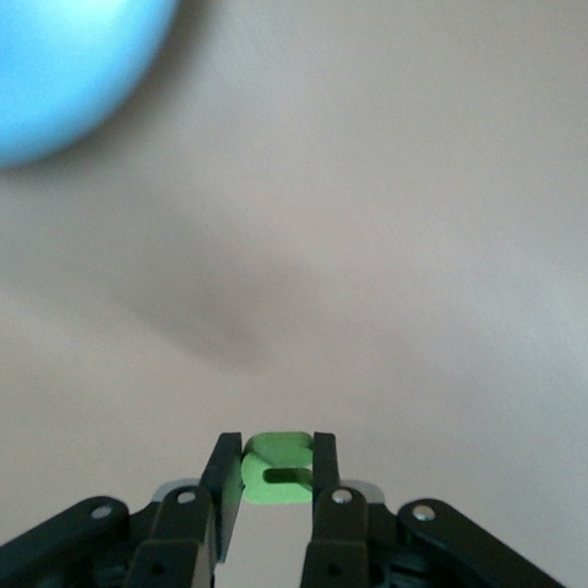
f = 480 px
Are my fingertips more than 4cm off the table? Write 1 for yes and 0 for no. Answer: 1
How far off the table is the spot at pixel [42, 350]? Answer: About 0.0cm
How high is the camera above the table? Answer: About 21.9cm
